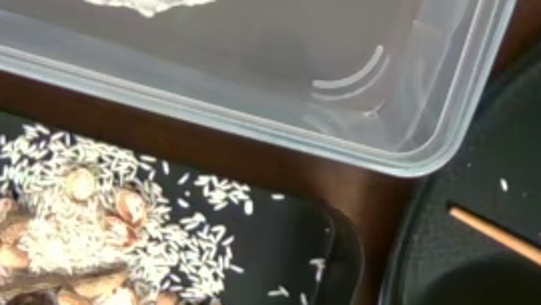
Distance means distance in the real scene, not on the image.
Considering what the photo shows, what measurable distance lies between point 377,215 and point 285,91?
0.263 ft

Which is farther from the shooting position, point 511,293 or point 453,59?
point 511,293

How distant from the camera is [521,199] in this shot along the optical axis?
33.1 centimetres

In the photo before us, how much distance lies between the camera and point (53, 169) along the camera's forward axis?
331mm

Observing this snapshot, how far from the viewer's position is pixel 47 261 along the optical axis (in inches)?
13.13

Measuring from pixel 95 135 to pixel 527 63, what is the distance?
219 millimetres

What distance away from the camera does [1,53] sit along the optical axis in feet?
0.792

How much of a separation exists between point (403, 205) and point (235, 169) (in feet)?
0.291

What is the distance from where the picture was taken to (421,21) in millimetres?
318

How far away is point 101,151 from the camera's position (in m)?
0.330

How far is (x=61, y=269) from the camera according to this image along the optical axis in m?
0.334

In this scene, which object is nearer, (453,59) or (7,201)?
(453,59)

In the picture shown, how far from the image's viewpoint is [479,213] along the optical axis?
332 millimetres

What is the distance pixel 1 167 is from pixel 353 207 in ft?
0.564

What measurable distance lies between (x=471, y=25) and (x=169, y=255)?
19.1 centimetres

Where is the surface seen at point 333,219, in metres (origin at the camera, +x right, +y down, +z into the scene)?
(0.033, 0.034, 0.335)

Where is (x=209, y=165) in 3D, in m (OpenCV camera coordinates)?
(-0.029, 0.006, 0.334)

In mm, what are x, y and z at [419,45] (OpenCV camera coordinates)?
(76, -54, 318)

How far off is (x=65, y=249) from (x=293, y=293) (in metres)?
0.113

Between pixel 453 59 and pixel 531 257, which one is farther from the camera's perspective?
pixel 531 257

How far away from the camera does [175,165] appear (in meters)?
0.331
